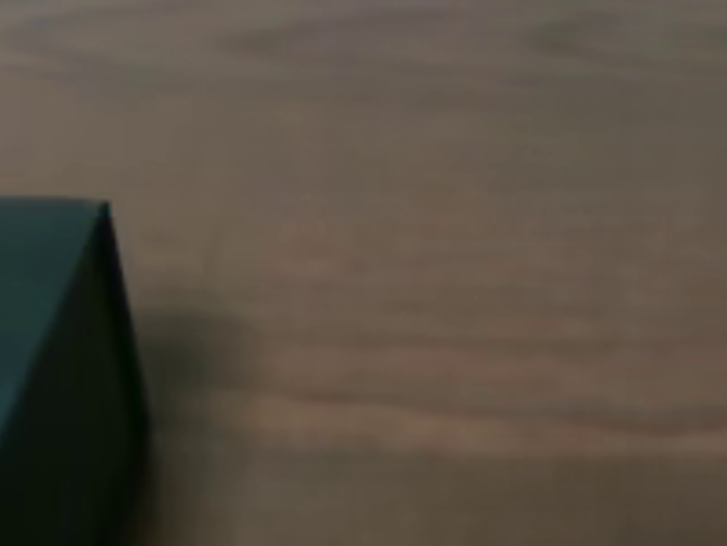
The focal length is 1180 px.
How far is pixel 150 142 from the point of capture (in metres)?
0.47

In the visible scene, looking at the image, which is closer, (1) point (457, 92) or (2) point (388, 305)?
(2) point (388, 305)

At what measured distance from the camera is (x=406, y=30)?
1.767 ft

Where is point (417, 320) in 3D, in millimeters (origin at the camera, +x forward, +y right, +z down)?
(380, 18, 15)

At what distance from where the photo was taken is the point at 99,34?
0.54 m

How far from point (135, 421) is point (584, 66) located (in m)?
0.27

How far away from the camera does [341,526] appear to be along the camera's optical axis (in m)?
0.32

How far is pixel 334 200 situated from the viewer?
43.5 centimetres

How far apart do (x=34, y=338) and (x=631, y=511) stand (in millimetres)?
161

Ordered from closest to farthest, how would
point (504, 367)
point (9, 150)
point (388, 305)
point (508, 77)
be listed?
point (504, 367) < point (388, 305) < point (9, 150) < point (508, 77)

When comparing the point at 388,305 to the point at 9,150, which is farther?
the point at 9,150

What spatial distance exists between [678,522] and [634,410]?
0.138 feet

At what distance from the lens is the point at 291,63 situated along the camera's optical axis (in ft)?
1.69

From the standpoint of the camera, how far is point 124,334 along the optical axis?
1.046ft

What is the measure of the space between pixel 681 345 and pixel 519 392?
0.184 ft

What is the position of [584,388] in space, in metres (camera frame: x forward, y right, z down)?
(0.353, 0.067, 0.034)

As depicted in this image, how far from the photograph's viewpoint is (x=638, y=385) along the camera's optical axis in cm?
35.3

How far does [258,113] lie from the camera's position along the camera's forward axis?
0.48 meters

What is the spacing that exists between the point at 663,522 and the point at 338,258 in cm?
14.8

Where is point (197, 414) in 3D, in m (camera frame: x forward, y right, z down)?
(0.353, -0.047, 0.040)

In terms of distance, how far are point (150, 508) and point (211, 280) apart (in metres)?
0.10

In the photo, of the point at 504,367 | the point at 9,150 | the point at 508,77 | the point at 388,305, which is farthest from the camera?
the point at 508,77
